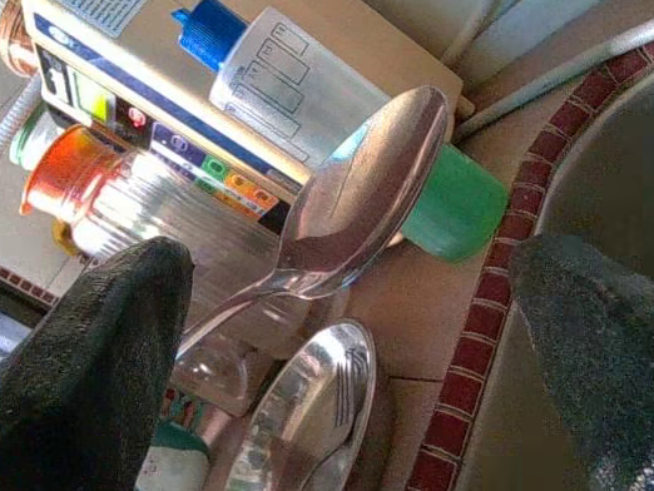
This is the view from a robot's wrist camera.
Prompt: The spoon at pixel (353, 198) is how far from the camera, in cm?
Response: 13.8 cm

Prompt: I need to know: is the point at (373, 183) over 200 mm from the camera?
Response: Nope

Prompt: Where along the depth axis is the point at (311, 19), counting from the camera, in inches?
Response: 12.9 in

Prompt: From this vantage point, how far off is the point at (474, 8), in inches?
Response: 13.9 in

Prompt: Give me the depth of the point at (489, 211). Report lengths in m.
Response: 0.275 m

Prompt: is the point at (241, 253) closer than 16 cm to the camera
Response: Nope

